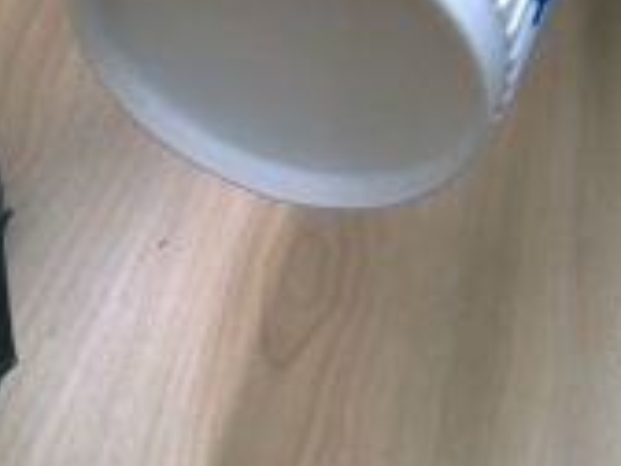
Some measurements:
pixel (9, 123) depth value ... 24.4 cm
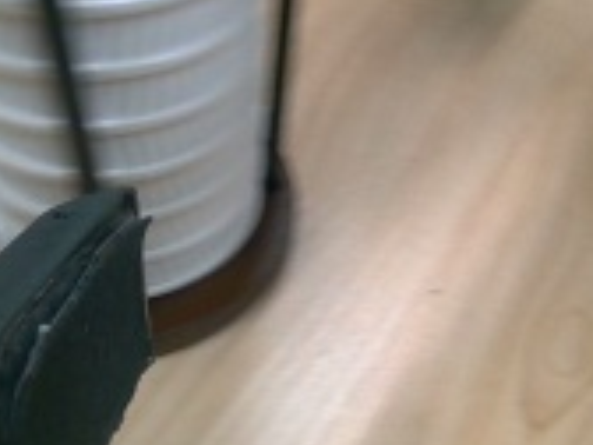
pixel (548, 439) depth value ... 19.8 cm
